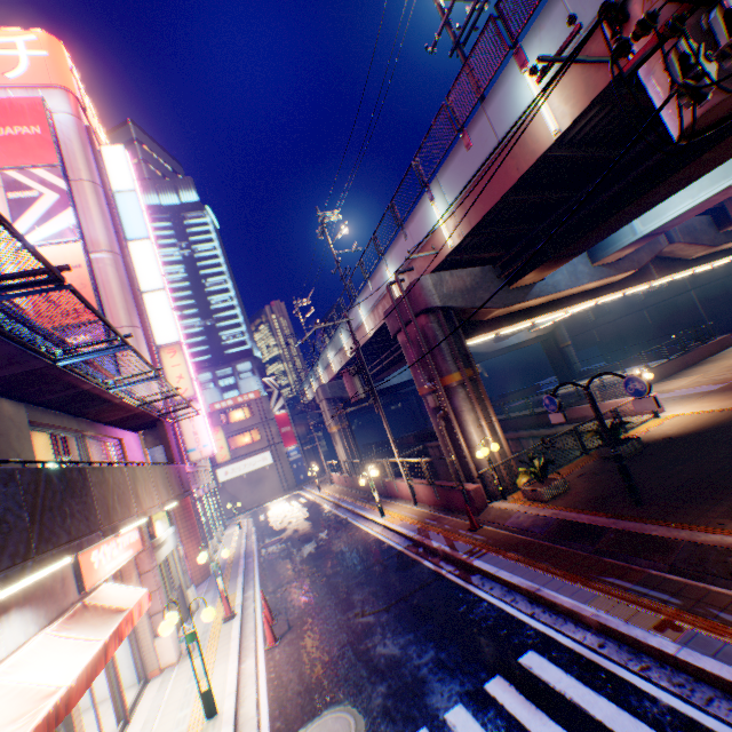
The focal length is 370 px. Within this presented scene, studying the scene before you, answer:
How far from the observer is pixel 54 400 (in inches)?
319

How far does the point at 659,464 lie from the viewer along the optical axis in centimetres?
1123

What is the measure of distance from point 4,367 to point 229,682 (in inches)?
320

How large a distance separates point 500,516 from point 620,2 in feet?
39.3

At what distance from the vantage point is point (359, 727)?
6105 mm

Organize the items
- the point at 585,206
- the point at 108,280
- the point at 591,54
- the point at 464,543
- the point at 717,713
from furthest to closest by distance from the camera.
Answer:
the point at 108,280 → the point at 585,206 → the point at 464,543 → the point at 591,54 → the point at 717,713

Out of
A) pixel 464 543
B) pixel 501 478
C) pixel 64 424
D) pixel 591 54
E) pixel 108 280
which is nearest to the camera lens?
pixel 591 54

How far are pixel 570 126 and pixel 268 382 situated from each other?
1674 inches

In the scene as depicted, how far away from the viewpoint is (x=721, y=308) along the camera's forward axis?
40.8 meters

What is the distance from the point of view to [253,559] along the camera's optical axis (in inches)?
754

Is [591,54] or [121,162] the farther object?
[121,162]

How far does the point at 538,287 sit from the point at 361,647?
15242mm

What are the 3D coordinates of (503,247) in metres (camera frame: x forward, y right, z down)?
(15.56, 5.86, -5.03)

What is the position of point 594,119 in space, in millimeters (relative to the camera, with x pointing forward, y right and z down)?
(9211, 5742, -6203)

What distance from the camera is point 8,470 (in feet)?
13.5

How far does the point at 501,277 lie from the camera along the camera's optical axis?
16.0 meters

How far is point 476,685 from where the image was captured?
20.0 ft

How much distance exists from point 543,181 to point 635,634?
11.4 m

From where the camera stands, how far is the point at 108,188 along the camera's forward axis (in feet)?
71.4

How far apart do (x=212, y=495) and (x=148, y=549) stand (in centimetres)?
2023

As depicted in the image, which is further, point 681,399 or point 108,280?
point 108,280

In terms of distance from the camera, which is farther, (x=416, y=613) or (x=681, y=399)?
(x=681, y=399)

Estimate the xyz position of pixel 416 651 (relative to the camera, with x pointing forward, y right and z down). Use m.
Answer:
(7.47, 1.04, 5.82)
